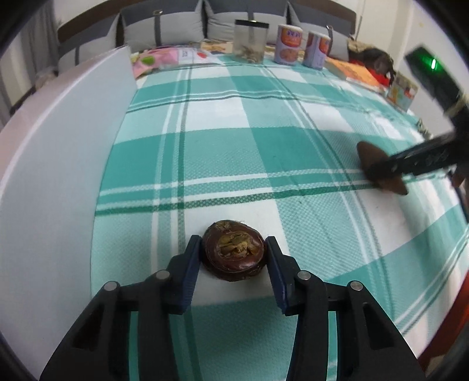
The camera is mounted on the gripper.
- Suppose wrapping paper unrolled sideways across the frame reached the orange book first and the round dark-brown fruit at [233, 256] second. Which edge, right or left, did it start at?
- Right.
- Scanning the image column by column from left to right, which do you reach first, the orange book or the round dark-brown fruit at [233, 256]?
- The round dark-brown fruit.
- Suppose the round dark-brown fruit at [233, 256] were placed in the orange book's spot. Would it appear smaller in the camera image than it does now?
- Yes.
